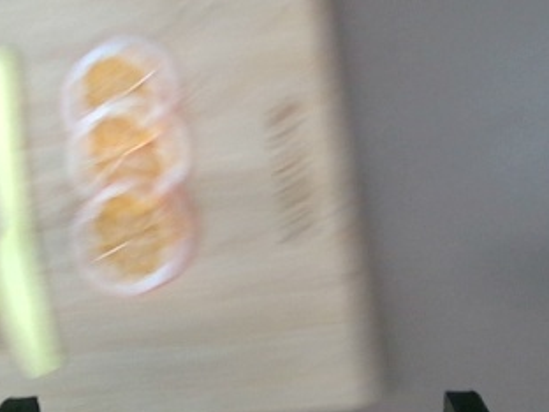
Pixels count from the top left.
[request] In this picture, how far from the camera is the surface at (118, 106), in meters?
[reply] Maybe 0.354 meters.
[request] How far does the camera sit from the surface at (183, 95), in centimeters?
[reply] Roughly 35.0 centimeters.
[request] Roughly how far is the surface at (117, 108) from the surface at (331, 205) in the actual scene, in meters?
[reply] Looks like 0.122 meters.
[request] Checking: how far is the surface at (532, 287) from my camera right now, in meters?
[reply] Estimated at 0.339 meters.
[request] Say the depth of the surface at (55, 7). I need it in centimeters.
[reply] 36.0 centimeters, roughly.
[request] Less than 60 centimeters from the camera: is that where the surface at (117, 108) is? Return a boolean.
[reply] true
